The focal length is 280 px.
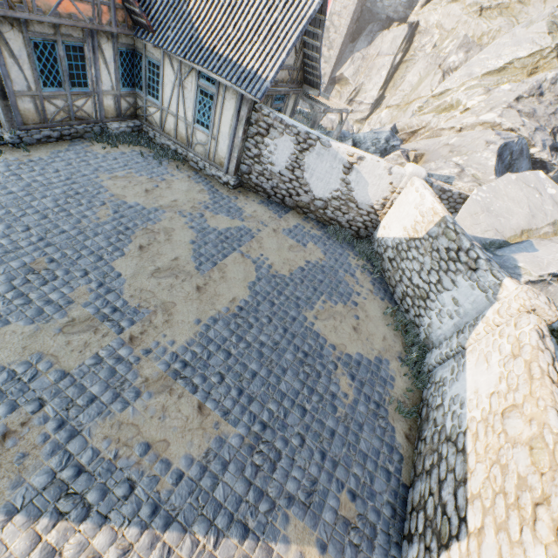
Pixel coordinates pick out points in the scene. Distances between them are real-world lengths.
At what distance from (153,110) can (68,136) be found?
3250 mm

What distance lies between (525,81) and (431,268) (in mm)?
15651

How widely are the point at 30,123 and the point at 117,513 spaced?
11087 millimetres

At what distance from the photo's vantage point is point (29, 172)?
8.16 metres

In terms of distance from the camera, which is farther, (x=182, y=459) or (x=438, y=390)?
(x=438, y=390)

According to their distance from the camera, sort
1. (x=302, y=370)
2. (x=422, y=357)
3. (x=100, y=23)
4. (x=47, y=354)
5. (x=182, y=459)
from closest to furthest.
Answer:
(x=182, y=459) < (x=47, y=354) < (x=302, y=370) < (x=422, y=357) < (x=100, y=23)

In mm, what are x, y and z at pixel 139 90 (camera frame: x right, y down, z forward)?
(-5475, -7432, 10984)

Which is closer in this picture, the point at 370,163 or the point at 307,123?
the point at 370,163

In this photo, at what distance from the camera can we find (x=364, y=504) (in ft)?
16.5

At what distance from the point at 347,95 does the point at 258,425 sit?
40.1 metres

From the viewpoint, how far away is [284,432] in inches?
215

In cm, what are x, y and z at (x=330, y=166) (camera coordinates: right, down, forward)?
(185, -410, 1012)

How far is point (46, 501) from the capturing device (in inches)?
152

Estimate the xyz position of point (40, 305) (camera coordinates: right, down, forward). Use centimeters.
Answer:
(-482, 54, 564)

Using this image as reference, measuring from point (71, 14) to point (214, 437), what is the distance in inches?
455

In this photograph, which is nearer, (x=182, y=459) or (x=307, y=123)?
(x=182, y=459)

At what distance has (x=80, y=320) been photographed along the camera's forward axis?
5695mm

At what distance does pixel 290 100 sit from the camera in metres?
11.5

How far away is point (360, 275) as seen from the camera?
9859mm

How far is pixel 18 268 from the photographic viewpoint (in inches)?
237

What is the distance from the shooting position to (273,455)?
16.8ft

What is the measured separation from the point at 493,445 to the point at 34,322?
834cm

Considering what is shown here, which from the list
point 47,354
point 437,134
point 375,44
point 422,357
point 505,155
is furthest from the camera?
point 375,44
